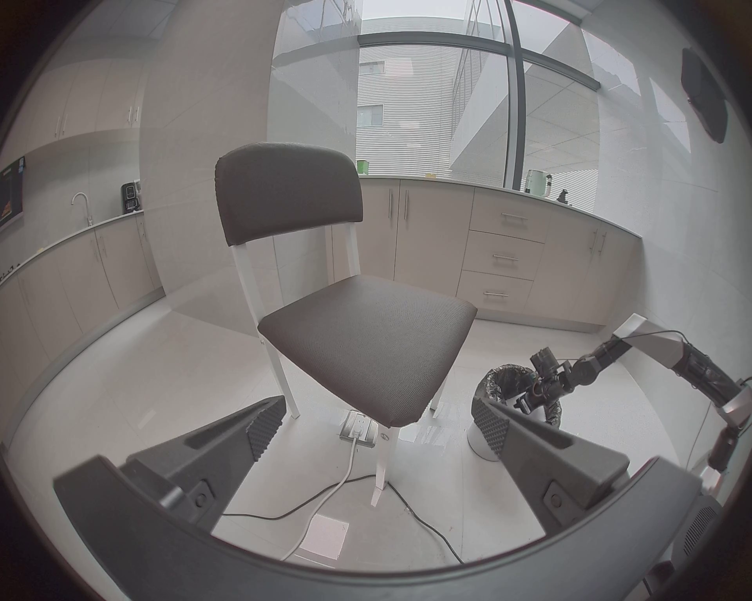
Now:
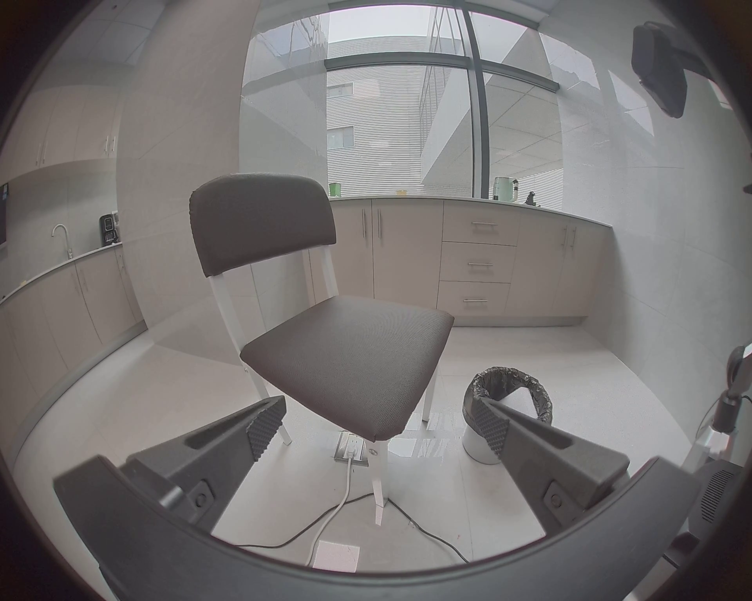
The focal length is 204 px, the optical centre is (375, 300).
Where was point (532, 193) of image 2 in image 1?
[565, 190]
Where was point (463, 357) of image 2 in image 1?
[479, 350]
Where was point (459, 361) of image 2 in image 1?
[474, 354]
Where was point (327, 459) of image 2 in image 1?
[333, 437]
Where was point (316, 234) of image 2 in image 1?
[342, 209]
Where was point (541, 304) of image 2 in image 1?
[561, 306]
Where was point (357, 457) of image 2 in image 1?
[363, 437]
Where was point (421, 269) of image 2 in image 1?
[444, 256]
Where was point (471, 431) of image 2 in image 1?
[476, 426]
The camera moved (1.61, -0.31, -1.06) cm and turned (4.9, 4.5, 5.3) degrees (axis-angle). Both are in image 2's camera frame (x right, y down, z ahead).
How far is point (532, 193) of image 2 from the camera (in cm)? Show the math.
In image 1: (565, 190)
Lens distortion: too large to triangulate
Depth ~ 118.0 cm
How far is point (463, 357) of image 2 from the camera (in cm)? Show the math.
In image 1: (479, 350)
Lens distortion: too large to triangulate
Depth ~ 100.8 cm
